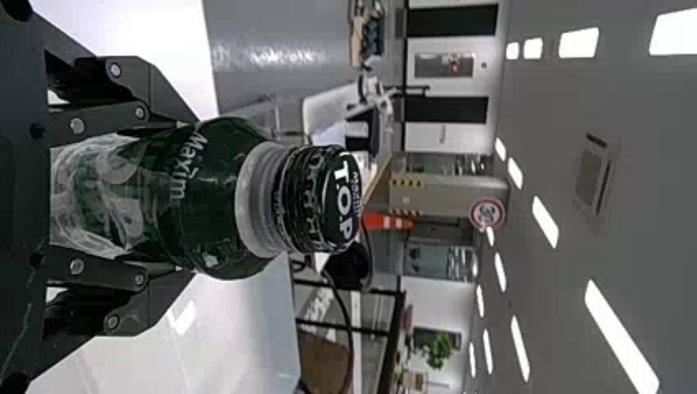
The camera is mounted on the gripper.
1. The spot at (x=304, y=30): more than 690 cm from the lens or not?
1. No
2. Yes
1
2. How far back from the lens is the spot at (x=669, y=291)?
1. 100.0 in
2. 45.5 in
1
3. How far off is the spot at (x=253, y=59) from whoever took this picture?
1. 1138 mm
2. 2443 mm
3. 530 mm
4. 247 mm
2
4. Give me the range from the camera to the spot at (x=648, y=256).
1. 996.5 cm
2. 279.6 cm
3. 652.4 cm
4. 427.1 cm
2
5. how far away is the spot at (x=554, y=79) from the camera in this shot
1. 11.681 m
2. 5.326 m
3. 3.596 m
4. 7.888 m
2
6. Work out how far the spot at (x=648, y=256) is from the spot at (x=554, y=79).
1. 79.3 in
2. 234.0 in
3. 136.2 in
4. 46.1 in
3
